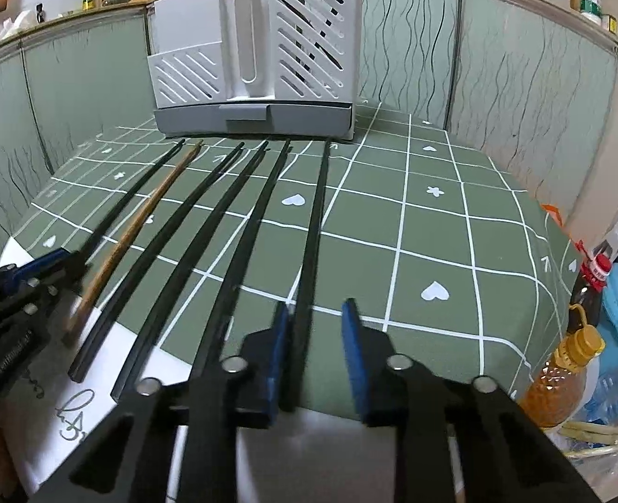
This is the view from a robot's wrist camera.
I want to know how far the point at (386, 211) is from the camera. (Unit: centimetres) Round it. 19 cm
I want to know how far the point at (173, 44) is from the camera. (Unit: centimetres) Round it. 24 cm
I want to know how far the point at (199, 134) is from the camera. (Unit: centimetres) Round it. 30 cm
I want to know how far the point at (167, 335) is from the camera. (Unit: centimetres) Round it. 12 cm
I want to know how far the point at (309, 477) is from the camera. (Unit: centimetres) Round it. 8 cm
